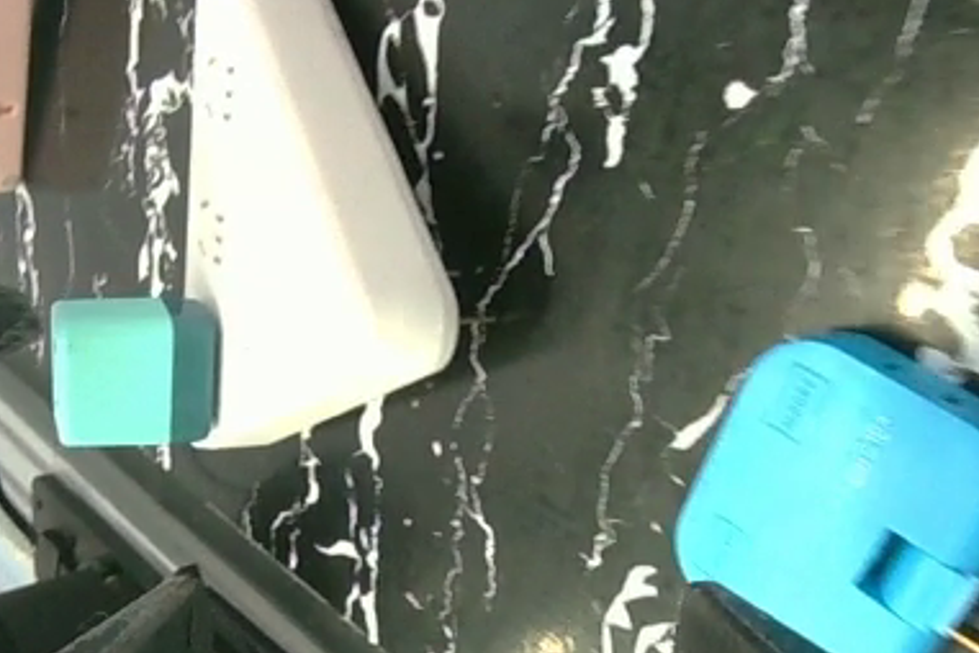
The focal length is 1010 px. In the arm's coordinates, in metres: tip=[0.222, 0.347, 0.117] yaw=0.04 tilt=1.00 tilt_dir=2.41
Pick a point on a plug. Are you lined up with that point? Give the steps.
Plug: pixel (864, 497)
Spot straight below the gripper: (766, 491)
Gap right in the image: about 0.020 m
Gap up in the image: about 0.002 m
Image right, in the arm's axes = (cos(yaw), sin(yaw)) = (cos(0.04), sin(0.04)) = (0.999, 0.040)
Image up, in the arm's axes = (-sin(yaw), cos(yaw)) = (-0.040, 0.999)
Move = gap right * image right + gap up * image up = 0.020 * (0.999, 0.040) + 0.002 * (-0.040, 0.999) = (0.020, 0.003) m
New position = tip + move = (0.222, 0.347) + (0.020, 0.003) = (0.242, 0.350) m
Distance to move = sqrt(0.020^2 + 0.003^2) = 0.02022 m
Lined up (within 0.02 m)? 0.02022 >= 0.02, so no
